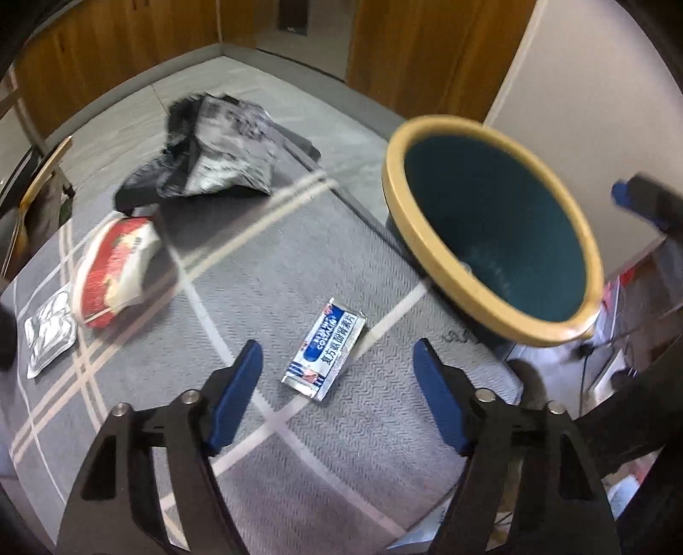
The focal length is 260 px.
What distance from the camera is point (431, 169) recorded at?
0.273 metres

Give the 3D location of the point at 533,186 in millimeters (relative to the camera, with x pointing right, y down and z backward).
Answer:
(245, -117, -246)

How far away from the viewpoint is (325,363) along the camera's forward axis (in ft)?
0.477

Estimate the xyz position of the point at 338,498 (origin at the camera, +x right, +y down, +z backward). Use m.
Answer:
(0.001, 0.127, -0.114)

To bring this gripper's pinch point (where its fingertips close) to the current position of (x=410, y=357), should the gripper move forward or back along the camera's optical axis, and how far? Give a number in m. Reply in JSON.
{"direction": "forward", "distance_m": 0.023}

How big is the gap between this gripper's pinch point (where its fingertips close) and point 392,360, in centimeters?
4.2

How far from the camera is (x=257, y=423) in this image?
0.433 feet

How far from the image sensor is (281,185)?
21.0 cm

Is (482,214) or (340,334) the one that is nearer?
(340,334)

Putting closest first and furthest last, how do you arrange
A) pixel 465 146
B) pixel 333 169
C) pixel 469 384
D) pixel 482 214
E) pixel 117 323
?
1. pixel 469 384
2. pixel 117 323
3. pixel 465 146
4. pixel 482 214
5. pixel 333 169

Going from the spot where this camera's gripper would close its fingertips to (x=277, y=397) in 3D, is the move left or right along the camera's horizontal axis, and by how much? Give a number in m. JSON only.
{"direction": "left", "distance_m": 0.035}

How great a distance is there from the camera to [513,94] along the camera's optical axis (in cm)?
22.3

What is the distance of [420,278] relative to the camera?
0.180 m

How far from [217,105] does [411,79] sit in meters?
0.485

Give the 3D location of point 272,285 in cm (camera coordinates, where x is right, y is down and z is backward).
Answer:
(-4.3, 0.4, -17.2)

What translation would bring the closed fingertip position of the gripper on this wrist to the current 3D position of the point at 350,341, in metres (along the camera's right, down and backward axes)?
(0.008, 0.002, -0.022)

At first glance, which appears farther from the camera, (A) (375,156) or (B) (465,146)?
(A) (375,156)

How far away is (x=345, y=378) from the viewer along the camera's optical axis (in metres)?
0.147

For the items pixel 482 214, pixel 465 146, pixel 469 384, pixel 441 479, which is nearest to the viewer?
pixel 469 384

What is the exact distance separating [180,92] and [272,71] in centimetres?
41.3

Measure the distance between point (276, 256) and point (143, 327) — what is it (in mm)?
114

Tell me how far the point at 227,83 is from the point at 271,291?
1090 mm

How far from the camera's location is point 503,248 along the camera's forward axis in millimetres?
307

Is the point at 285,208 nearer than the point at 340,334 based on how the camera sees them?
No

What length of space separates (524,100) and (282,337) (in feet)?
1.288

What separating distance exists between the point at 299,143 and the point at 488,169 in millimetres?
262

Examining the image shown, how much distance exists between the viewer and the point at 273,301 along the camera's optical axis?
168mm
